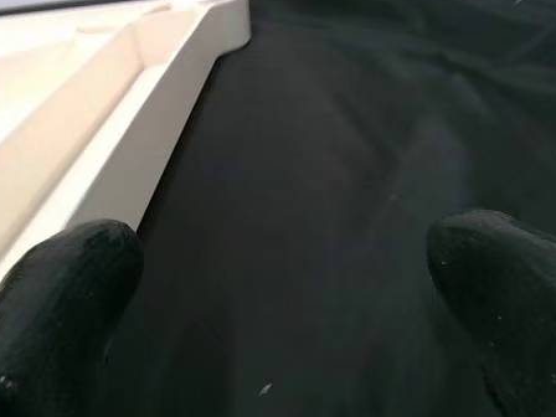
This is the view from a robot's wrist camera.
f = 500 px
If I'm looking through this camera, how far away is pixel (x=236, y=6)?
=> ~329 mm.
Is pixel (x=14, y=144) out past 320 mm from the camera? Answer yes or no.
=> No.
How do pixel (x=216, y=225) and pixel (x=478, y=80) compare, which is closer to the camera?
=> Pixel (x=216, y=225).
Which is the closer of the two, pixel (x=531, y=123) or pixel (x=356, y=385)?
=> Pixel (x=356, y=385).
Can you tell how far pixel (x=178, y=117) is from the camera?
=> ~243 mm.
